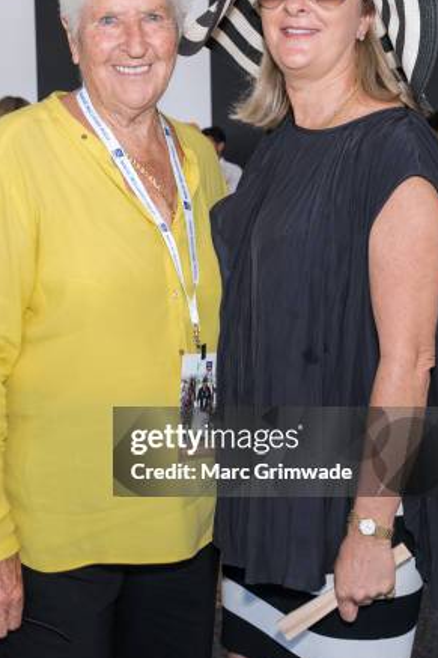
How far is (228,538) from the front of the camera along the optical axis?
164cm

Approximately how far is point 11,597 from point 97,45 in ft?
2.84

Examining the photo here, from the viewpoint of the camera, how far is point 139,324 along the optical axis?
5.13ft

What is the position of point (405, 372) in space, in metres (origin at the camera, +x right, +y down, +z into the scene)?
(0.25, 0.06, 1.41)

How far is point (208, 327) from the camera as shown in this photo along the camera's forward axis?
168cm

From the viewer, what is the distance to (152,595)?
1696mm

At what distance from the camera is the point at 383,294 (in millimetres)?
1398

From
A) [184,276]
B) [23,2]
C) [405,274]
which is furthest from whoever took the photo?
[23,2]

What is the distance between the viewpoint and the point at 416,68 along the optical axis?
1551mm

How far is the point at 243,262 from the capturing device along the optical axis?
1.60m

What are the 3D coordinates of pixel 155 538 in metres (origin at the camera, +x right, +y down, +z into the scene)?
(-0.10, 0.33, 1.63)

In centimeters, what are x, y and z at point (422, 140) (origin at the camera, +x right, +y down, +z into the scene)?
(28, -26, 142)

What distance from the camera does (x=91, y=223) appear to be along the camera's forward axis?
5.05 ft

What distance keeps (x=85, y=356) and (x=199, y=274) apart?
0.84 ft

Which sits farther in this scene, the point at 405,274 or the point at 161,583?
the point at 161,583

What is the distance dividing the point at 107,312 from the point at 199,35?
618mm

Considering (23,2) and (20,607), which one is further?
(23,2)

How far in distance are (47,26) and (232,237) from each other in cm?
891

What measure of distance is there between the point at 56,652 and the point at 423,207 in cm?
88

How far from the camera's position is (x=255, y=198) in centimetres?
164

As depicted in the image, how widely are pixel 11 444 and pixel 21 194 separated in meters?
0.40

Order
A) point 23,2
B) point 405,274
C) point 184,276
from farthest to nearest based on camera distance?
point 23,2
point 184,276
point 405,274
